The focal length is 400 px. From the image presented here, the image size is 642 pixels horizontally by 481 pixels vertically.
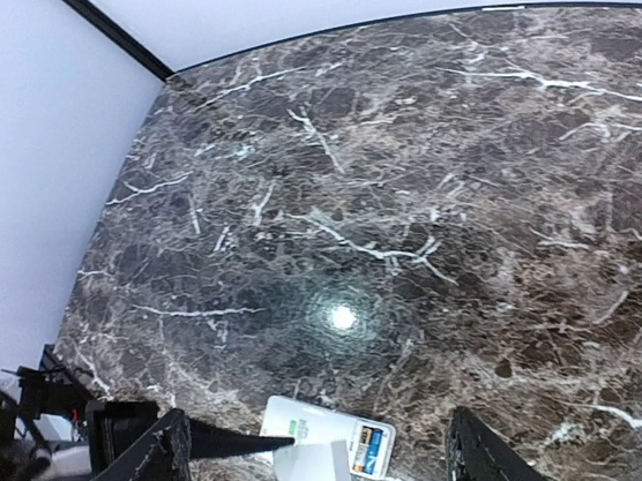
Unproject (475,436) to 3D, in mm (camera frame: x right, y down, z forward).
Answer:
(35, 44, 77)

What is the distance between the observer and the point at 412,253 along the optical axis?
0.393 meters

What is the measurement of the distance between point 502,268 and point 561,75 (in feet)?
0.798

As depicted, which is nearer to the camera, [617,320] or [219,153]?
[617,320]

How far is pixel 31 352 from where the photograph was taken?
2.261ft

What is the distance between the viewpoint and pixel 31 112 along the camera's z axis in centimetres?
65.0

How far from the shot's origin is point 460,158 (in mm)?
403

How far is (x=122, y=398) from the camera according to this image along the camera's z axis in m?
0.530

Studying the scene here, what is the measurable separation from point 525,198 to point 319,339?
255 mm

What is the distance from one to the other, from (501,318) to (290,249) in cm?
25.4

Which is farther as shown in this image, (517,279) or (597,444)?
(517,279)

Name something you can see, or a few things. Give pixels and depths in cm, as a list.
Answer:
- remote control [304,423]: 36.1 cm

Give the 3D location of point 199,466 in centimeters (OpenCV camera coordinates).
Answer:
(-14.9, 28.0, 41.9)

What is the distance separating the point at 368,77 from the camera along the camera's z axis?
0.517 meters

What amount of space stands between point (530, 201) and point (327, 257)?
0.740 ft

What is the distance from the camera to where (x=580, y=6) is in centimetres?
39.5

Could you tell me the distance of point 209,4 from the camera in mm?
644

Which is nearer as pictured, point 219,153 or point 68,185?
point 219,153
